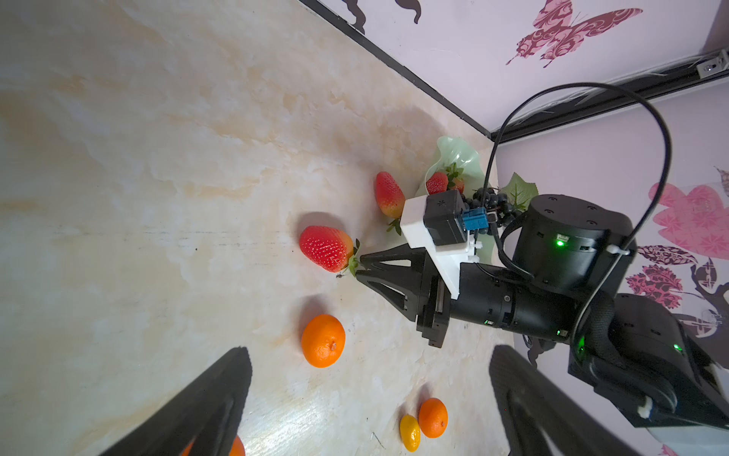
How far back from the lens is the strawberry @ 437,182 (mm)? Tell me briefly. Approximately 403 millimeters.
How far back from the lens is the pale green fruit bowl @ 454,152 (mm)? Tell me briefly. Approximately 417 millimeters.
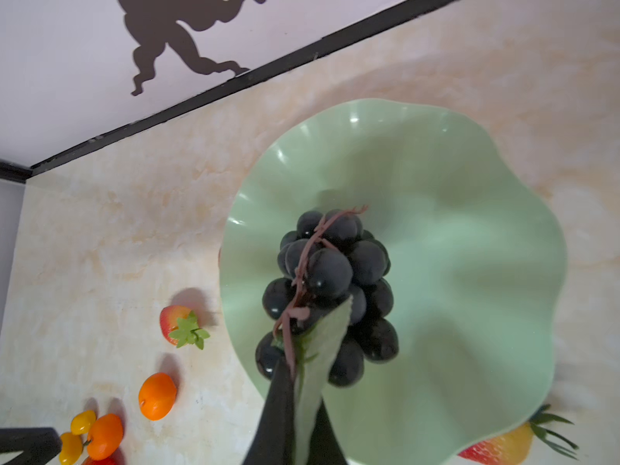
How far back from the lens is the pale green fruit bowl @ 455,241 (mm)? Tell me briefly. Approximately 205 millimeters.
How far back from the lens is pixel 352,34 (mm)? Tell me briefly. Approximately 288 millimeters.
